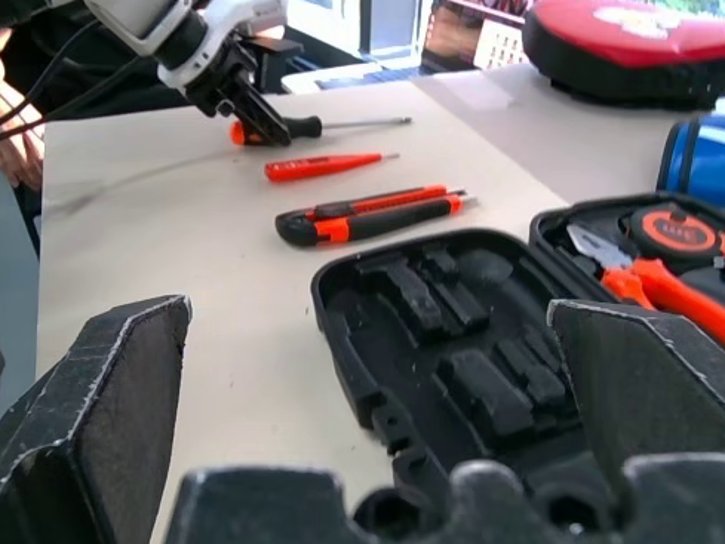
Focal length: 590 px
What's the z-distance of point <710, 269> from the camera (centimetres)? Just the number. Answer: 34.2
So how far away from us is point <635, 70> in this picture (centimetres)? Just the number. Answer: 55.4
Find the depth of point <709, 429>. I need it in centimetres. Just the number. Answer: 6.5
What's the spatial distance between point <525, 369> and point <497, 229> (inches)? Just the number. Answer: 4.6
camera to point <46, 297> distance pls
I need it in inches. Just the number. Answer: 13.6
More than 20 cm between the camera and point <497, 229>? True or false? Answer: true
